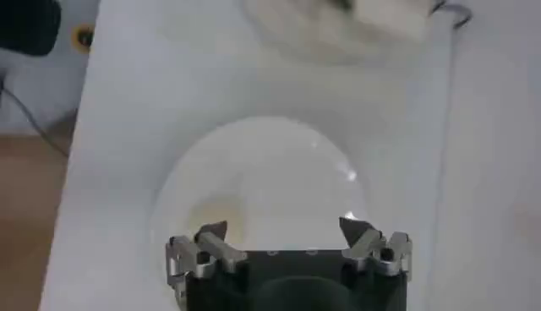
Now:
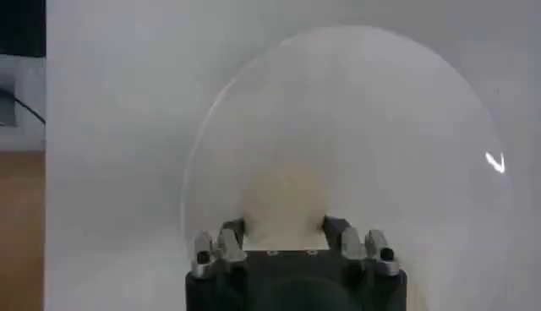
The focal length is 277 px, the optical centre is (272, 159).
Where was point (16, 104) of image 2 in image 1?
[3, 93]
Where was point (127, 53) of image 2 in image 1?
[130, 114]
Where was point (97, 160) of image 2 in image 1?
[98, 180]
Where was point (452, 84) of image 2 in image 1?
[336, 163]
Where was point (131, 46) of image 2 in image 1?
[133, 109]
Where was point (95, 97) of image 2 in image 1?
[104, 139]
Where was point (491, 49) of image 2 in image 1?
[369, 142]
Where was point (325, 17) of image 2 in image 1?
[264, 108]
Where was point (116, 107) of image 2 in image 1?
[116, 148]
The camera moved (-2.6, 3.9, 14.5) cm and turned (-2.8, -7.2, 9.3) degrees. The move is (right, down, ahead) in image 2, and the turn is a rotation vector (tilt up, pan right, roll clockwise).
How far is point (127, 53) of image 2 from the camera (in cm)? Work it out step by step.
Match in image 1: (130, 114)
Lens distortion: small
With the camera's turn undone = (130, 114) rotated by (2.8, 7.2, -9.3) degrees = (164, 123)
Parallax in y = 123 - 53 = 70 px
Pixels from centre = 123 - 159 = -36 px
Depth = (focal length * move down - pixels from centre * move ahead) / parallax = (277 * 3.9 - (-36) * 14.5) / 70 = (1080.3 - (-522)) / 70 = 1602.3 / 70 = 22.9 cm
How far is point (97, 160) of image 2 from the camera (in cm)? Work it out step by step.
Match in image 1: (98, 180)
Lens distortion: small
With the camera's turn undone = (98, 180) rotated by (2.8, 7.2, -9.3) degrees = (148, 189)
Parallax in x = 148 - 97 = 51 px
Pixels from centre = 148 - 272 = -124 px
Depth = (focal length * move right - pixels from centre * move ahead) / parallax = (277 * (-2.6) - (-124) * 14.5) / 51 = (-720.2 - (-1798)) / 51 = 1077.8 / 51 = 21.1 cm
